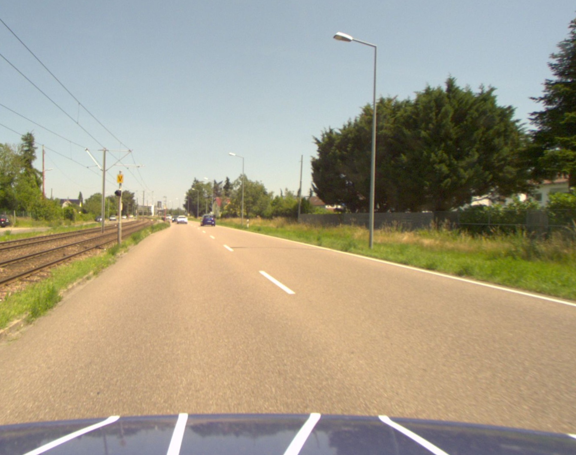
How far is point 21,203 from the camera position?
2314 inches

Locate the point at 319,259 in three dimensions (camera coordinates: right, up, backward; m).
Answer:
(0.90, -1.16, -14.88)

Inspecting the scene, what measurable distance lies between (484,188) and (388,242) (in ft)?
35.7

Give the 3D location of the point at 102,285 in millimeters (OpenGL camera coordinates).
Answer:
(-4409, -1410, -8528)

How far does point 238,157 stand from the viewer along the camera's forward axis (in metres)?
44.8

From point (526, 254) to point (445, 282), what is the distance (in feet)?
16.6

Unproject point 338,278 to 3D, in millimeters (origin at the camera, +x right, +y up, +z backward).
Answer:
(1094, -1296, -10582)

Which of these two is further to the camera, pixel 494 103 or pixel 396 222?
pixel 396 222

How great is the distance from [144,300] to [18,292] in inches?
117

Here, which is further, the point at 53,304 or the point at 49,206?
the point at 49,206

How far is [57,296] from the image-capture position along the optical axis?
6.66 meters

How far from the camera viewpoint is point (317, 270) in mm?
11871

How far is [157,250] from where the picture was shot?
1725cm

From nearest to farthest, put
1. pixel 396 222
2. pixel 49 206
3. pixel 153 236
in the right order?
pixel 153 236
pixel 396 222
pixel 49 206

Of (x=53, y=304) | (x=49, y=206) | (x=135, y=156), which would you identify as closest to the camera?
(x=53, y=304)

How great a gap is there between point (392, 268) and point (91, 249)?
1289 centimetres

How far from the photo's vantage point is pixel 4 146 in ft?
190

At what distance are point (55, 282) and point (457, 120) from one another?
89.8 feet

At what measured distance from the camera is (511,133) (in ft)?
94.4

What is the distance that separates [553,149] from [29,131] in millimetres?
73111

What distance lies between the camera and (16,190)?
5864 cm

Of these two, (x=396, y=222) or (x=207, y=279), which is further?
(x=396, y=222)

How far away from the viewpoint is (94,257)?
13959mm
